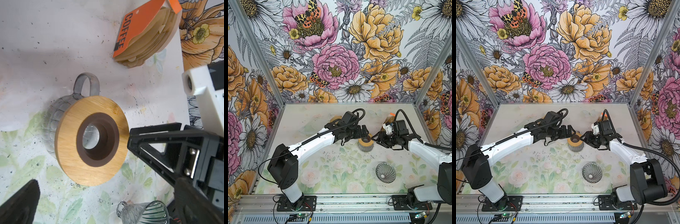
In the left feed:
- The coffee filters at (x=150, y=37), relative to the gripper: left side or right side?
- right
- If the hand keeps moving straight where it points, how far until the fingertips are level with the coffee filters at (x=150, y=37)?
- approx. 26.5 centimeters
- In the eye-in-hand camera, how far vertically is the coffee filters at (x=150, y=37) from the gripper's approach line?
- 8.0 centimeters up
